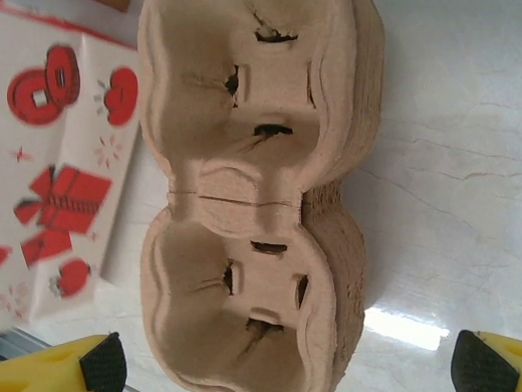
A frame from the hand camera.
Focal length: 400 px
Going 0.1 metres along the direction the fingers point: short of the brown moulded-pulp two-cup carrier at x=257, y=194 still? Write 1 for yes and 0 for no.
0
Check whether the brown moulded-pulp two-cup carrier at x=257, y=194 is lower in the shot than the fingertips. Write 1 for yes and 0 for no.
0.
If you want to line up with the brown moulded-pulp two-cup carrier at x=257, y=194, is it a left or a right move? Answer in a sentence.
Compared with the jaws, the brown moulded-pulp two-cup carrier at x=257, y=194 is off to the left.
